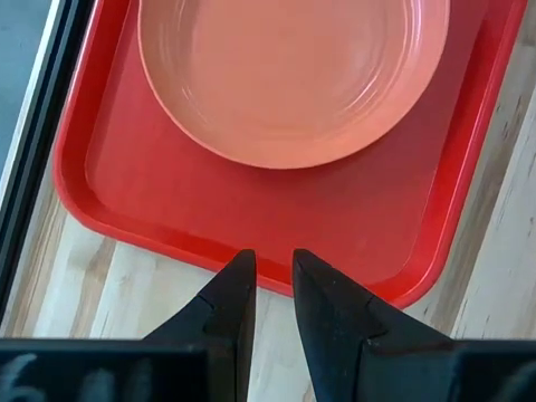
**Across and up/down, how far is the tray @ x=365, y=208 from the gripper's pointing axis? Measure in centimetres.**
9.4 cm right, 5.5 cm down

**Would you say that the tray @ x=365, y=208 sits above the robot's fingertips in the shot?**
yes

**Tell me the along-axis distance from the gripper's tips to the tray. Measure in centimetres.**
19.8 cm

